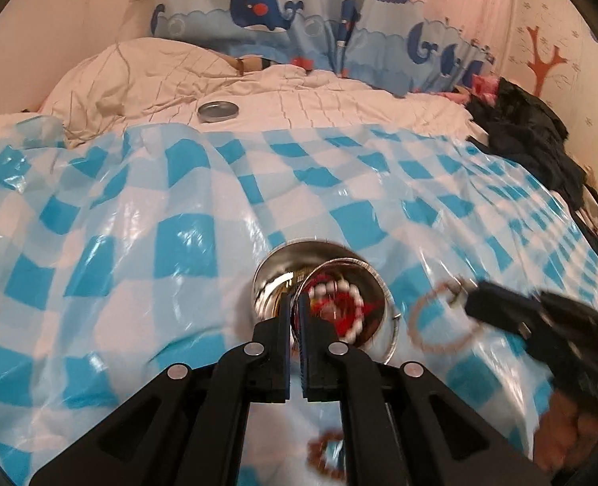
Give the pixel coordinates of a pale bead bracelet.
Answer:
[439, 322]

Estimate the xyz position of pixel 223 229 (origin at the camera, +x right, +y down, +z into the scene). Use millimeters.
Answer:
(-66, -12, 210)

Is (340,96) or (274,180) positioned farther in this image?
(340,96)

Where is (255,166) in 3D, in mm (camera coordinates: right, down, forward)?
(-61, -108, 333)

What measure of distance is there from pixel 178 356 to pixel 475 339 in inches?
10.45

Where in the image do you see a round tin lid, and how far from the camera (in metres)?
(217, 111), 0.500 metres

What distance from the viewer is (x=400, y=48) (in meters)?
0.67

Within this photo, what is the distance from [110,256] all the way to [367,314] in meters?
0.22

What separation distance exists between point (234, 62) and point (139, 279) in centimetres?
85.5

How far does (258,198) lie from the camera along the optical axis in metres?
0.29

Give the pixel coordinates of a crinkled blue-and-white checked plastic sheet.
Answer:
(141, 234)

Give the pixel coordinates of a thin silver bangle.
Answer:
(387, 310)

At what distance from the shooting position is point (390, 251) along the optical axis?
0.811 ft

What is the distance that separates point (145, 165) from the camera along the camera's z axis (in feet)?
0.76

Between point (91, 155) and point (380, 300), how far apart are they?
419 millimetres

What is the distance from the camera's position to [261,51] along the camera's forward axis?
2.378ft

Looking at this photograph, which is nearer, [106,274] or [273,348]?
[273,348]

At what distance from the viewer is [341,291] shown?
7.70 inches

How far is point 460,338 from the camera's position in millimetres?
182

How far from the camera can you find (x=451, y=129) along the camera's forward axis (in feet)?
2.23

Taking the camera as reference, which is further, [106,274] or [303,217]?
[303,217]
